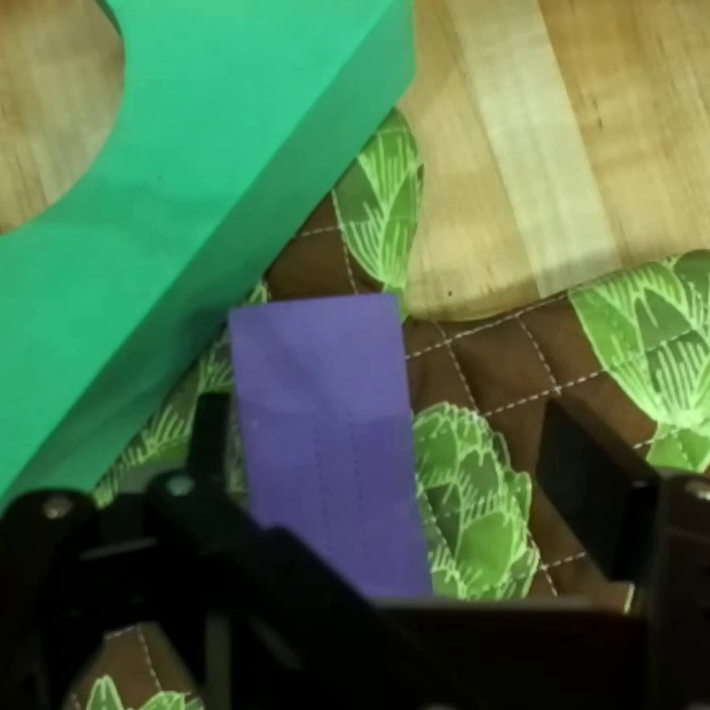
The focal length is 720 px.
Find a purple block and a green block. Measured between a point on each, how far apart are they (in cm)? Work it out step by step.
Purple block: at (319, 348), depth ≈ 15.6 cm
Green block: at (3, 348), depth ≈ 16.3 cm
Offset across the image ≈ 7.0 cm
Depth offset = 16.3 − 15.6 = 0.7 cm
Total distance = √(offset across the image² + depth offset²) = √(7.0² + 0.7²) = 7.0 cm
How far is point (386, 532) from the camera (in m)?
0.155
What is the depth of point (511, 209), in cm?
21.8
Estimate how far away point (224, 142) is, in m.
0.165
